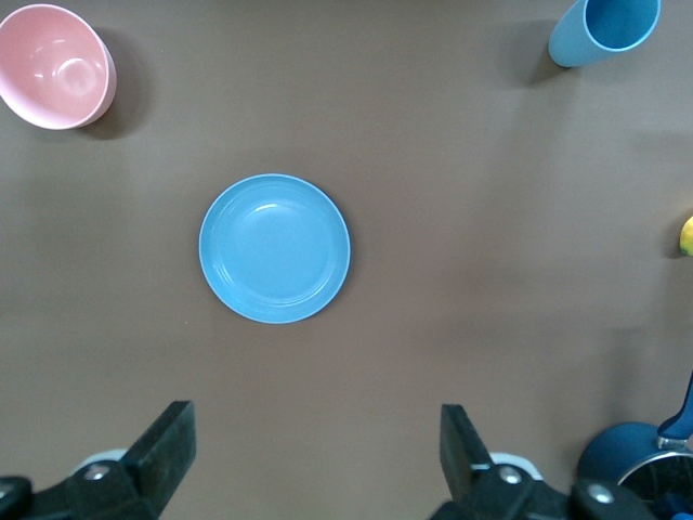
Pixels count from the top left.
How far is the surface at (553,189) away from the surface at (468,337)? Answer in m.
Approximately 0.233 m.
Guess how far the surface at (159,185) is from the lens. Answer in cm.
Estimated at 55.9 cm.
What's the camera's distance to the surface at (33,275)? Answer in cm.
Roughly 58.0 cm.
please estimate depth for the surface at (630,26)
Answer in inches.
It's about 18.5 in away.
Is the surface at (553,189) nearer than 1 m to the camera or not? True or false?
True
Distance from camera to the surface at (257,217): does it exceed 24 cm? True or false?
True
